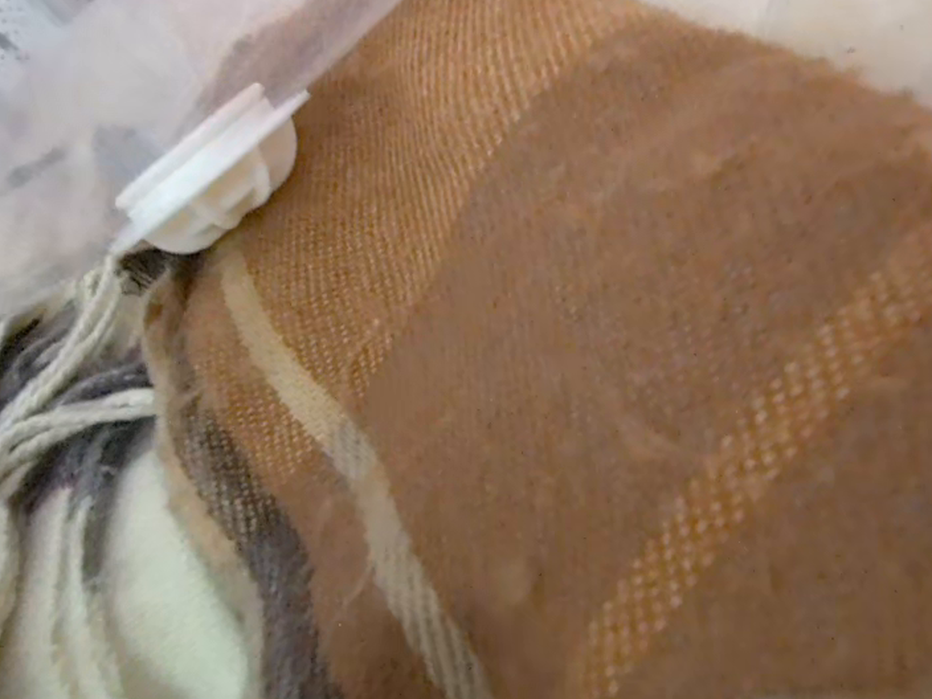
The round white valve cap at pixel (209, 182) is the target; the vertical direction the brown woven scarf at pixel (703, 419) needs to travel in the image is up.
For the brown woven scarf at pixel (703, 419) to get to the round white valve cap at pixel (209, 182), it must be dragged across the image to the left.
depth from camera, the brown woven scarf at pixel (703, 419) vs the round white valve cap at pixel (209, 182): closer
